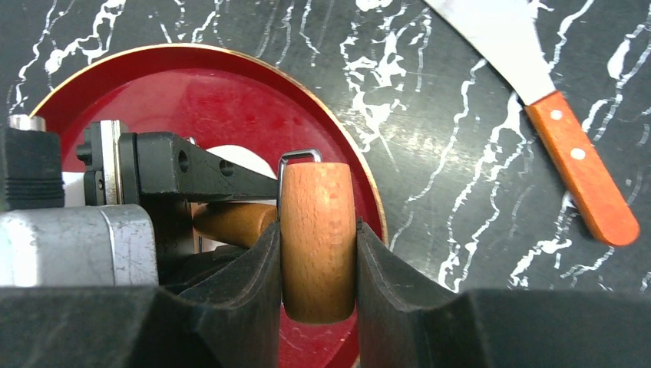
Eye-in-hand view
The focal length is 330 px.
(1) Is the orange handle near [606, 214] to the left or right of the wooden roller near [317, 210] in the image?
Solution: right
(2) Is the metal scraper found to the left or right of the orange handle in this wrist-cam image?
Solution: left
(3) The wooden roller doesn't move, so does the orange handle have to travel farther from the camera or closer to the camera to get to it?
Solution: closer
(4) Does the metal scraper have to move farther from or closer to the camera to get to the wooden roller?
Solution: closer
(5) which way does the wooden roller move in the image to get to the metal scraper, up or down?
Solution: up
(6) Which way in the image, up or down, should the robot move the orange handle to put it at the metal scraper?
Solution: up
